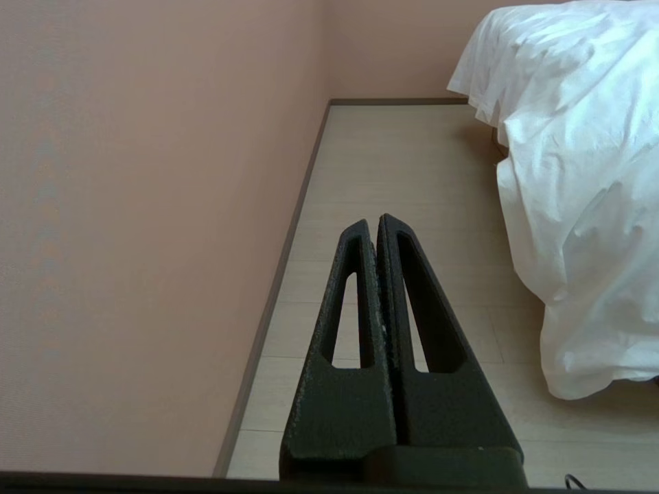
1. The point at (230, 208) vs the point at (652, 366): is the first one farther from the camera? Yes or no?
yes
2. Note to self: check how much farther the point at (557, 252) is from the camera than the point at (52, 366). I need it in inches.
roughly 13.8in
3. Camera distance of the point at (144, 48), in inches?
roughly 20.3in
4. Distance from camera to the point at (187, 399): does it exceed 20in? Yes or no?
yes
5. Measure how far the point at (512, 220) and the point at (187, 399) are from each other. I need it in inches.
roughly 23.1in
